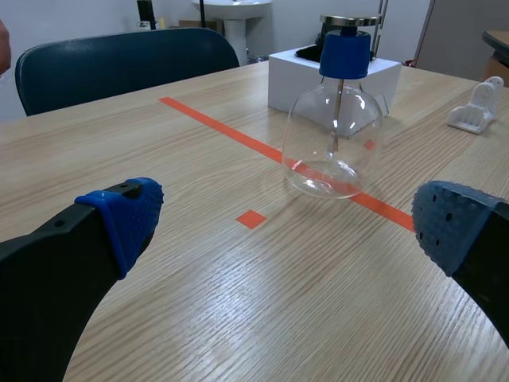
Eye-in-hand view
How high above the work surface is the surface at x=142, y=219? Its height is 0.115 m.
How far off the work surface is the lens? It's 0.180 m up.
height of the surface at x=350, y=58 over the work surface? It's 0.123 m up.
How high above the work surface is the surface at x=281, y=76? Its height is 0.052 m.
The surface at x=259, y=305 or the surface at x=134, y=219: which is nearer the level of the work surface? The surface at x=259, y=305 is lower.
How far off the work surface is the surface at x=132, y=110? Its height is 0.000 m.
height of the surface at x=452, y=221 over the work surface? Its height is 0.124 m.
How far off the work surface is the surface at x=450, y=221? It's 0.123 m up.
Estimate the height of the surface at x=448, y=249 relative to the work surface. It's 0.116 m up.
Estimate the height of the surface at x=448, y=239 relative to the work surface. Its height is 0.118 m.
